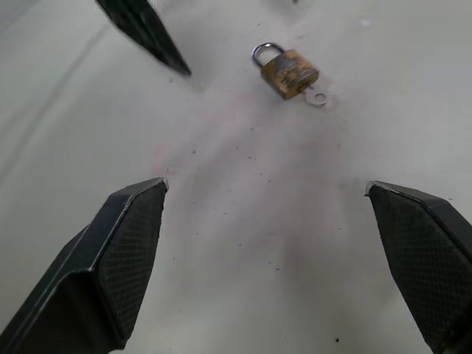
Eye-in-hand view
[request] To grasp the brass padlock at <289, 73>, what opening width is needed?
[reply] 2cm
